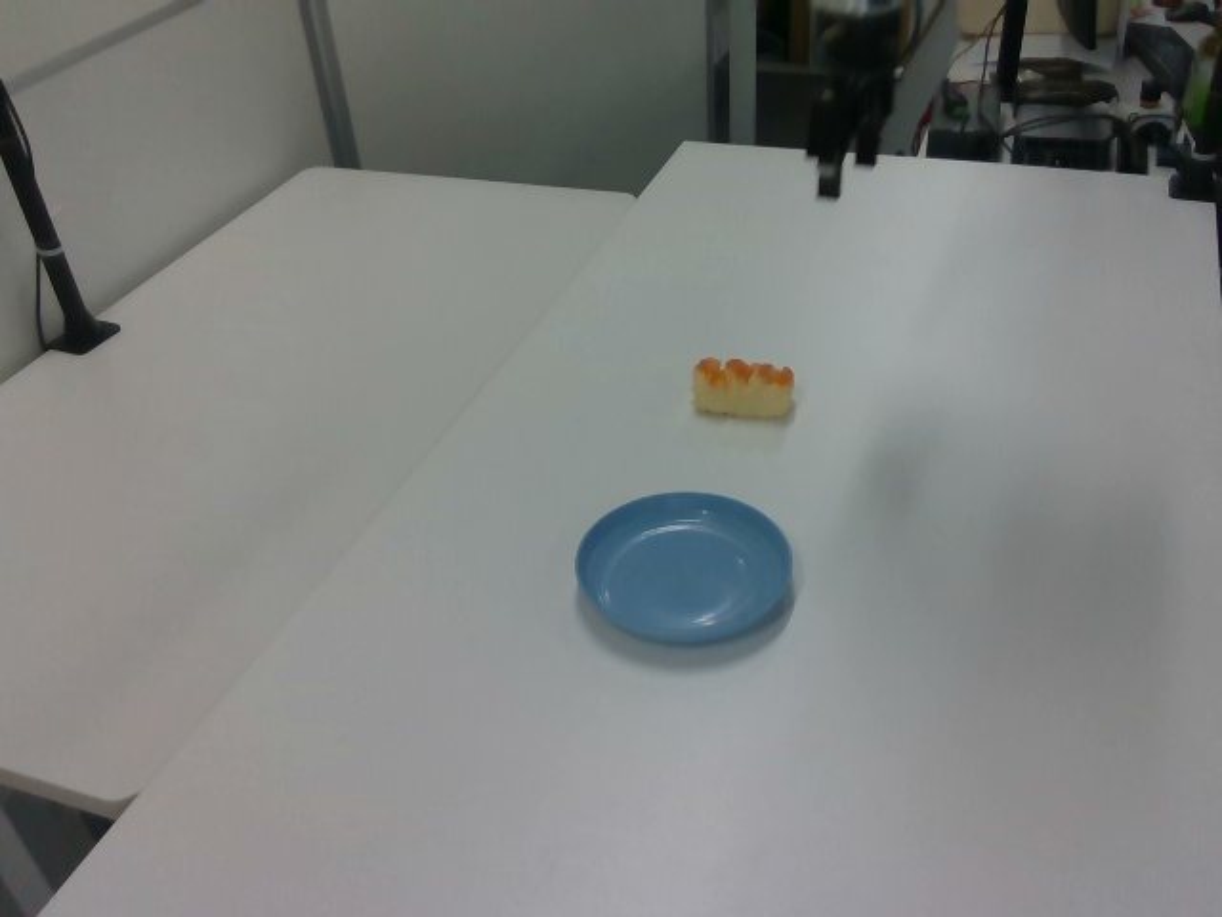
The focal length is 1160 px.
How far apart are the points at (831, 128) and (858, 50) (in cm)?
6.9
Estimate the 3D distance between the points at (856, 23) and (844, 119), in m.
0.088
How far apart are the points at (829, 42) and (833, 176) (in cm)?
11.6
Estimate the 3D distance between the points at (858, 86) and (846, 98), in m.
0.021
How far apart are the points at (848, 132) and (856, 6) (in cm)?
10.7
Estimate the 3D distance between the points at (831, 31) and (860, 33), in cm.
2.6
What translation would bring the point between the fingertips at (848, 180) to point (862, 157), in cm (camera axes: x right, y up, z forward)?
1.9, 2.9, 2.8
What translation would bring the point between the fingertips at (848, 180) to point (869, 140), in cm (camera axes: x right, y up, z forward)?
2.3, 4.2, 1.4
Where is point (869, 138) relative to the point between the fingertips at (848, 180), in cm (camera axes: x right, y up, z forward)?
2.3, 4.4, 1.3
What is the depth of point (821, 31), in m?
1.029
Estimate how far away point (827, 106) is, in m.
1.021
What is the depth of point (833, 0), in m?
0.997
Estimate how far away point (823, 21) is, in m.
1.024
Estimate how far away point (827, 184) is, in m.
1.073
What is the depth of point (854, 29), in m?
1.007
